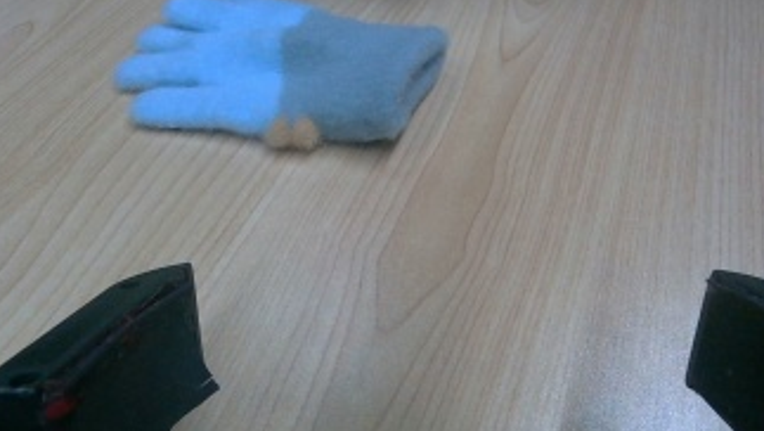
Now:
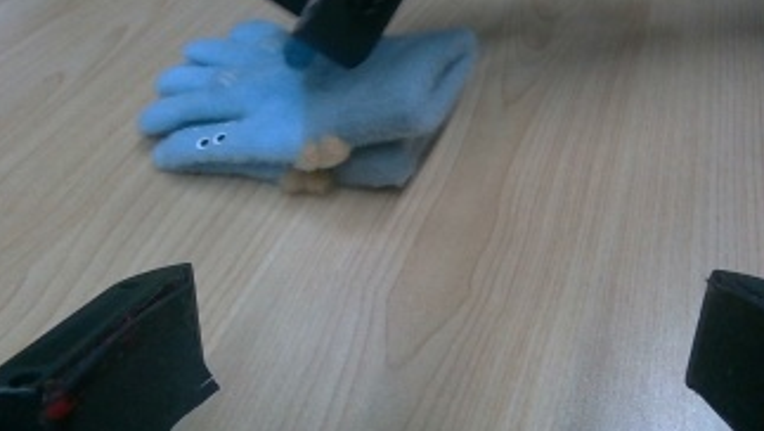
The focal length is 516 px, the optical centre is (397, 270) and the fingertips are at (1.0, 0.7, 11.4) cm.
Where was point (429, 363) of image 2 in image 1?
[421, 327]
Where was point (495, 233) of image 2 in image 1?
[491, 193]
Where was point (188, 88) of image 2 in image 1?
[166, 48]
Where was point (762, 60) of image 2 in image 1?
out of view
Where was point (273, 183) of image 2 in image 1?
[258, 139]
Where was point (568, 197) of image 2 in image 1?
[568, 158]
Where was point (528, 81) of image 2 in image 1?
[527, 38]
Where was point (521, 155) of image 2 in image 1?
[519, 113]
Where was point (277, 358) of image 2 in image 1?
[263, 322]
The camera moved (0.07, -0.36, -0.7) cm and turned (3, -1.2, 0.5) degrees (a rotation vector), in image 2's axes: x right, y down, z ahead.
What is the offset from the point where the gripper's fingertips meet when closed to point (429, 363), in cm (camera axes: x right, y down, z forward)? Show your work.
In image 1: (421, 327)
Lens distortion: small
Without the rotation = (421, 327) rotated by (-3, 1.2, -0.5) degrees = (433, 354)
Disparity in y = 354 - 363 = -9 px, too small to triangulate
Depth: about 14.1 cm
Right of the camera = (x - centre x) * depth / focal length = (429 - 397) * 14.1 / 516 = 0.9 cm
Down from the camera = (y - centre y) * depth / focal length = (363 - 270) * 14.1 / 516 = 2.5 cm
From the fingertips = (right, down, depth) - fingertips = (0.9, 2.5, 14.1) - (1.0, 0.7, 11.4) = (-0.1, 1.8, 2.7) cm
If I closed now, would that point be between the fingertips? no
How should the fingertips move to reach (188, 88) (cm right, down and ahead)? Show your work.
In image 1: (166, 48)
Lens distortion: small, but the shift is too small to rely on once the turn is undone
Depth: about 21.0 cm
Right of the camera = (x - centre x) * depth / focal length = (188 - 397) * 21.0 / 516 = -8.5 cm
Down from the camera = (y - centre y) * depth / focal length = (88 - 270) * 21.0 / 516 = -7.4 cm
From the fingertips = (right, down, depth) - fingertips = (-8.5, -7.4, 21.0) - (1.0, 0.7, 11.4) = (-9.5, -8.1, 9.6) cm
If I closed now, would that point be between the fingertips? no
